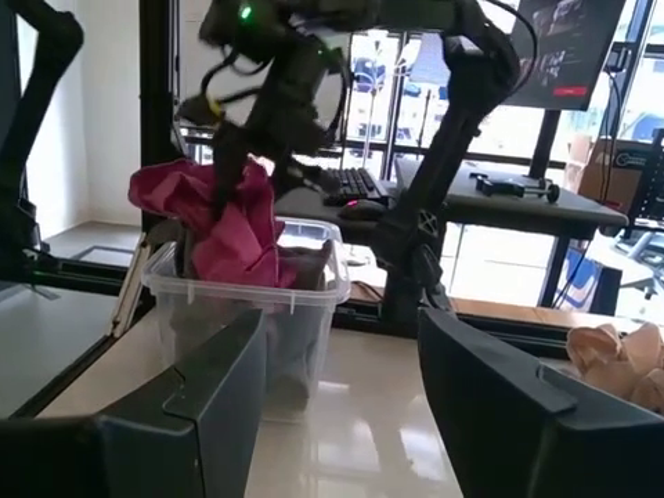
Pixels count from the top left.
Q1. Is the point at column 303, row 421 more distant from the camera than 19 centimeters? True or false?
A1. True.

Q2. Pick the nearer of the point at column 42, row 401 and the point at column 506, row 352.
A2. The point at column 506, row 352.

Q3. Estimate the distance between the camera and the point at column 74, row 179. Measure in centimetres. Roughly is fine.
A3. 305 centimeters.

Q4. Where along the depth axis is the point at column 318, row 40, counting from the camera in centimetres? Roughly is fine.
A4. 44 centimeters.

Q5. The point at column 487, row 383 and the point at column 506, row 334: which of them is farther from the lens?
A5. The point at column 506, row 334.

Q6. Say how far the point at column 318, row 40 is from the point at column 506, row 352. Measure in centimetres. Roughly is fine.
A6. 43 centimeters.

